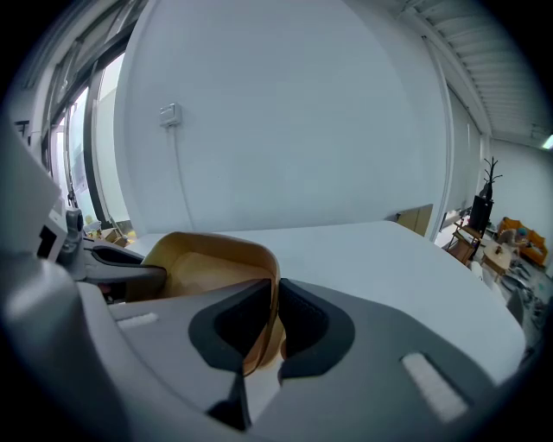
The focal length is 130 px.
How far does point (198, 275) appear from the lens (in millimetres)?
142

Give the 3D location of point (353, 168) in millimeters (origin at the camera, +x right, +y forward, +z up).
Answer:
(332, 504, 210)

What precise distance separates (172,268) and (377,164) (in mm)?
782

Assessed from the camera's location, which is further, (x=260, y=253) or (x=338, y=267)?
(x=338, y=267)

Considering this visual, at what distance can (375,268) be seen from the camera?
0.243 m

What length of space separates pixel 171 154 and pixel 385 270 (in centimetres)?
79.6

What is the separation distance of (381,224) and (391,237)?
10.2 centimetres

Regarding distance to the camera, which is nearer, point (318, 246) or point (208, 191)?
point (318, 246)

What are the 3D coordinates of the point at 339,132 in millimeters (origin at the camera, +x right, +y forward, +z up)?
(252, 451, 346)

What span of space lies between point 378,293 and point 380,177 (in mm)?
570

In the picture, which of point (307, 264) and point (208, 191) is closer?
point (307, 264)

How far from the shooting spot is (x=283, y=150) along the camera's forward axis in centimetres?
46.2

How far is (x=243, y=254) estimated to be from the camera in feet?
0.465

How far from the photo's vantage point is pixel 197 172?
458 mm

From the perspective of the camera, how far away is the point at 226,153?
1.466ft

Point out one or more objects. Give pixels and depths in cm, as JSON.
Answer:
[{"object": "container", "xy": [204, 268], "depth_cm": 14.5}]

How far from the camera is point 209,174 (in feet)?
1.533

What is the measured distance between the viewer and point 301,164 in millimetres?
483
